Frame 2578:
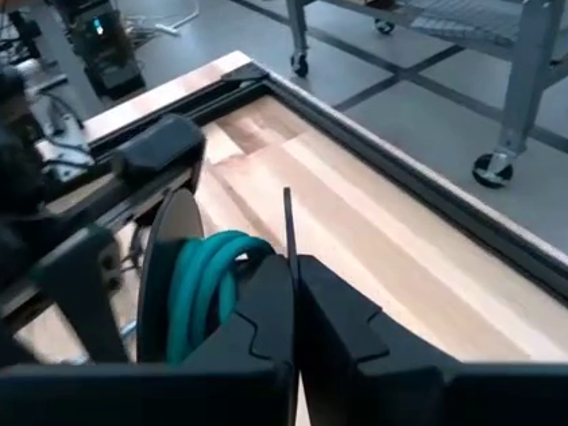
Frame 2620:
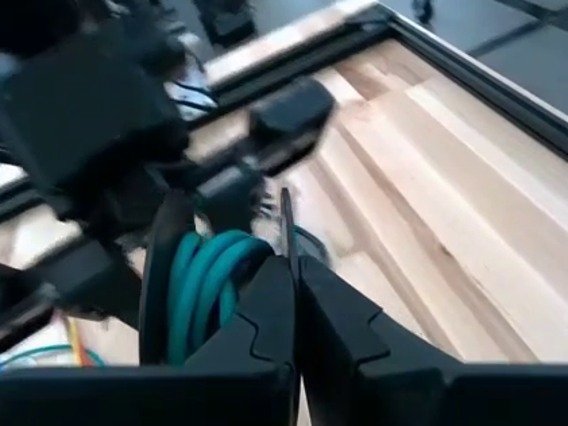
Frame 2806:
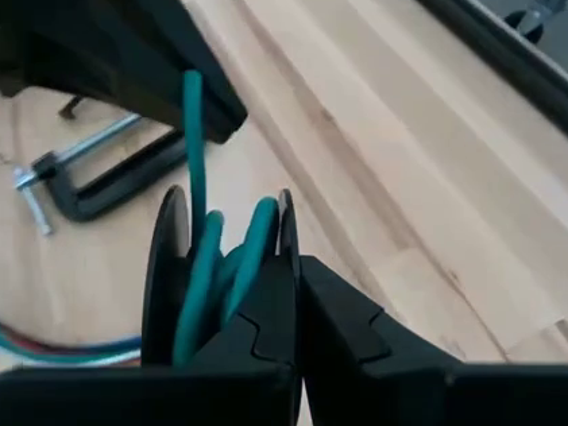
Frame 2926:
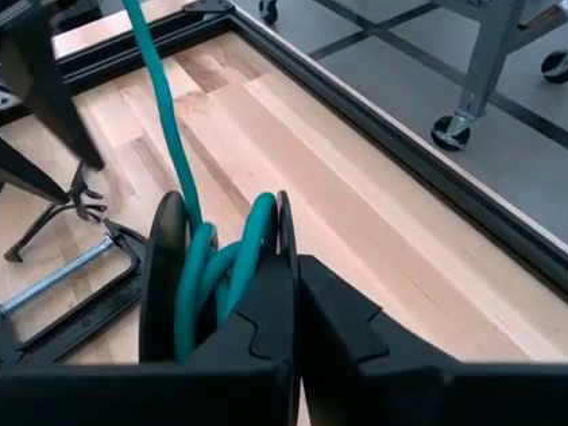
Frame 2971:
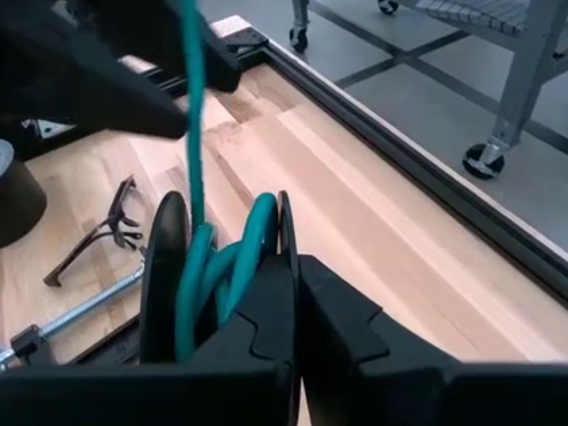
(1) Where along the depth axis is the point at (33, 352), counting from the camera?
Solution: I'd say 0.347 m.
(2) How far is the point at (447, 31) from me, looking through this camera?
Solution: About 2.218 m from the camera.
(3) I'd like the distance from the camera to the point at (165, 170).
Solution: The camera is 0.507 m from the point at (165, 170).
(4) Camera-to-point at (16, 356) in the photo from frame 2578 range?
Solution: Around 0.130 m.
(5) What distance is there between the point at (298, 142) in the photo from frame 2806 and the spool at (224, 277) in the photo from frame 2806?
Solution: Around 0.278 m, point to point.
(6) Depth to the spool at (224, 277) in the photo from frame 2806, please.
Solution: About 0.102 m.
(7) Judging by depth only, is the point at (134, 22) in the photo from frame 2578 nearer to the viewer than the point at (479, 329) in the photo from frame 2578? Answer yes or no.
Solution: no
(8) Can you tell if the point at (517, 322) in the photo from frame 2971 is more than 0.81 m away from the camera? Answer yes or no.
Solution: no
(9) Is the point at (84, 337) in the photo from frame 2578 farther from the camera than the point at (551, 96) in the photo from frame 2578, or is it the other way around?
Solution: The more distant is the point at (551, 96) in the photo from frame 2578.
